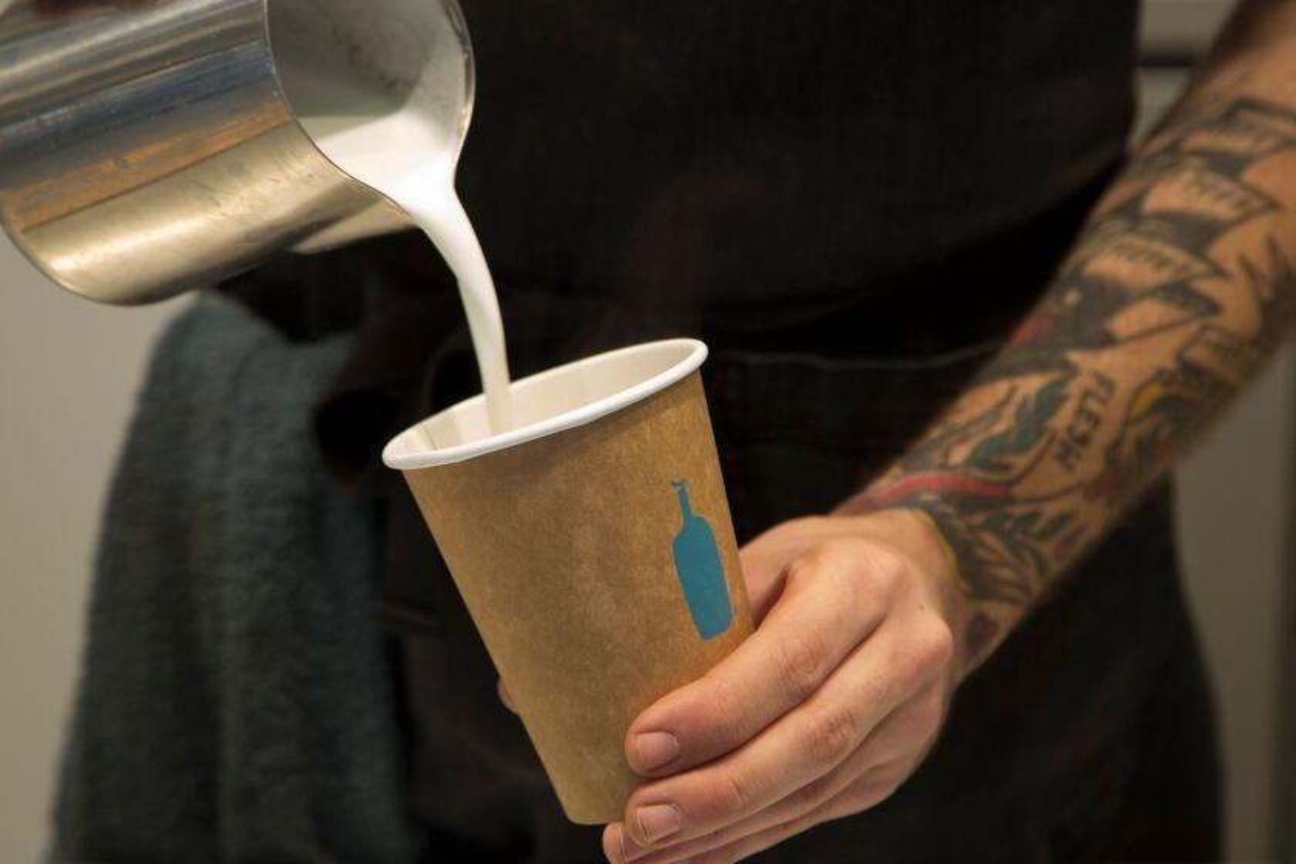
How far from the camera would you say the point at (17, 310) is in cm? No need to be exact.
82

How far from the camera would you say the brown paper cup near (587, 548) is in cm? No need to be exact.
57

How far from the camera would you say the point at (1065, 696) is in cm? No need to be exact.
81

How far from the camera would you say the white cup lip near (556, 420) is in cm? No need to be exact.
55

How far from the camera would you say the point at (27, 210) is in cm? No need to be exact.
61

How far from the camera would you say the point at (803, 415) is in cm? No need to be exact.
77

